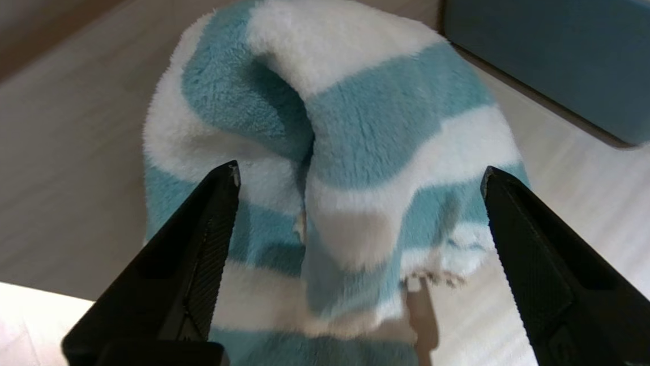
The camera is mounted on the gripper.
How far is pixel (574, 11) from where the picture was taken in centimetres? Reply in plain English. I'd say 19.9 cm.
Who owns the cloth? Can't tell from the photo.
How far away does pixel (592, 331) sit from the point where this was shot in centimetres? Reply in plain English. Roughly 6.4 cm.
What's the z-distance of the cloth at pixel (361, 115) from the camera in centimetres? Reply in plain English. Maybe 10.6 cm.
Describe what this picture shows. A crumpled teal-and-white striped cloth lies on a pale surface between two black gripper fingers, with part of a blue-grey object at the top right.
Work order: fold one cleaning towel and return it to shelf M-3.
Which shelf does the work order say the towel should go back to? Shelf M-3.
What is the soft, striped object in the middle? A cloth or towel.
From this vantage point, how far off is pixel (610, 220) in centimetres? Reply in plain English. The depth is 21.6 cm.
